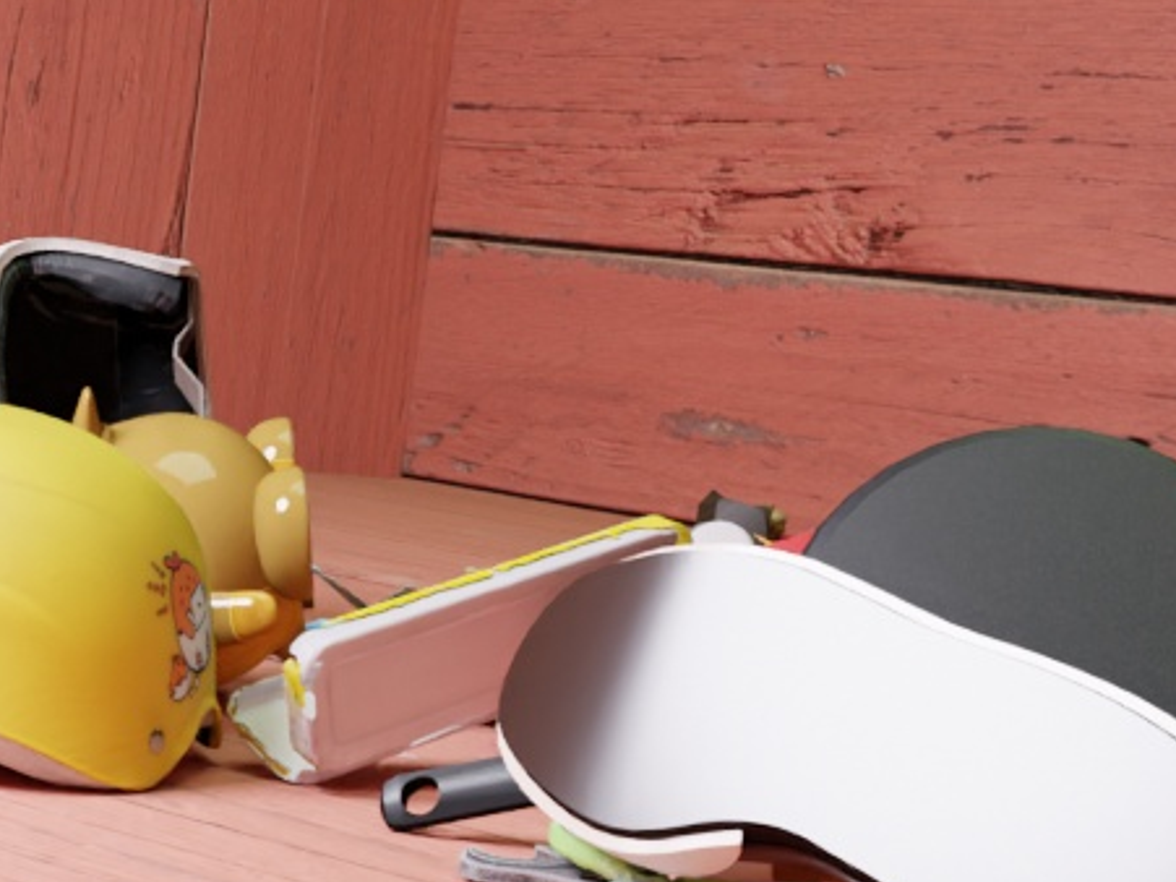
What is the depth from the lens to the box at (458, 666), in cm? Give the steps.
Edge pixels: (226, 708), (684, 540)
Physical size parallel to the image plane ≈ 21.1 cm
Size in pixels = sqrt((684 - 226)^2 + (708 - 540)^2) = 488 px
Focal length ≈ 2390 px
Depth = focal length * physical size / size in pixels = 2390 * 21.1 / 488 = 103.3 cm
